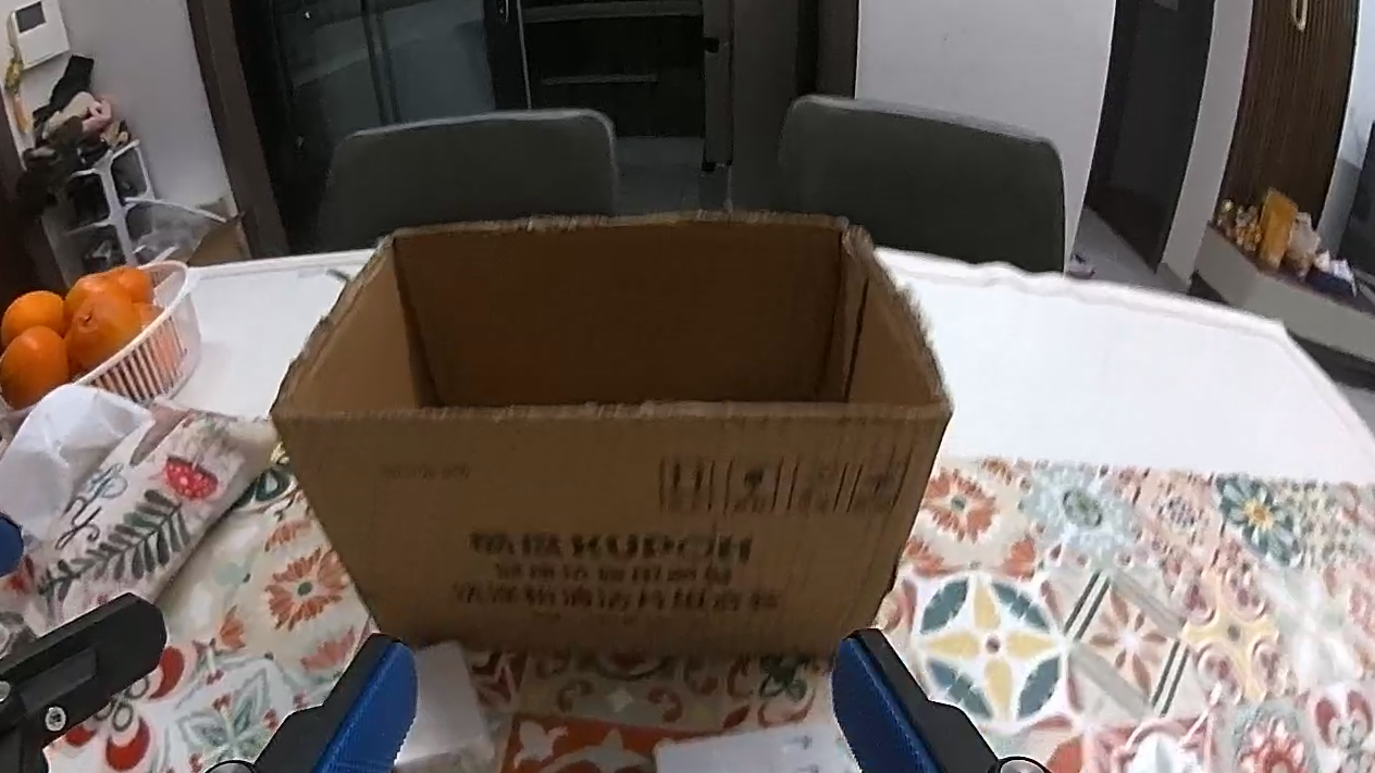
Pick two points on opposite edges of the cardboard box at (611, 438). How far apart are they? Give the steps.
Real size ≈ 20.0 cm
Edges: (611, 221), (611, 650)
Size in pixels = 650 - 221 = 429 px
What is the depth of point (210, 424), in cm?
37.2
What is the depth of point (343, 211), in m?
0.72
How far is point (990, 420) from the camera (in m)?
0.41
